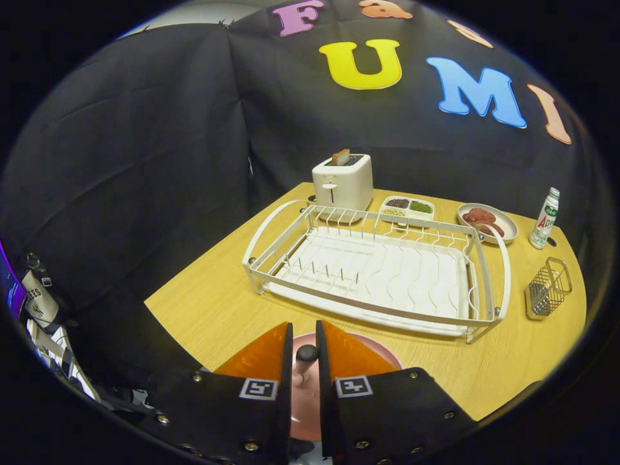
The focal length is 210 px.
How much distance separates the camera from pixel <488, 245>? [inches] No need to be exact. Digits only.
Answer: 15
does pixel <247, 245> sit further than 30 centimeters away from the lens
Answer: yes
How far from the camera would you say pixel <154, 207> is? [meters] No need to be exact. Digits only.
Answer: 0.64
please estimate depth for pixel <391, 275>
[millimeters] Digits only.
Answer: 367
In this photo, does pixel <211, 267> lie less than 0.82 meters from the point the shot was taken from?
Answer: yes
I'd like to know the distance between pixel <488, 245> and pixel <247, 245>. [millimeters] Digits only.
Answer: 623
